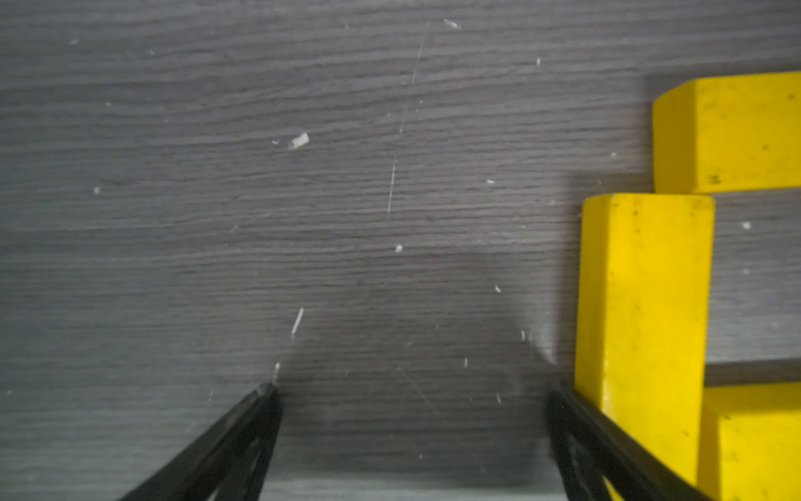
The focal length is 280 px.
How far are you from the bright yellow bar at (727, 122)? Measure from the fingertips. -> around 122 mm
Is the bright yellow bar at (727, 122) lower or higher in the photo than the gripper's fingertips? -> higher
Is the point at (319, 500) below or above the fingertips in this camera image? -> below
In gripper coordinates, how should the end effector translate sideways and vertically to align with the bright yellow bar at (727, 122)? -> 89 mm right, 81 mm up
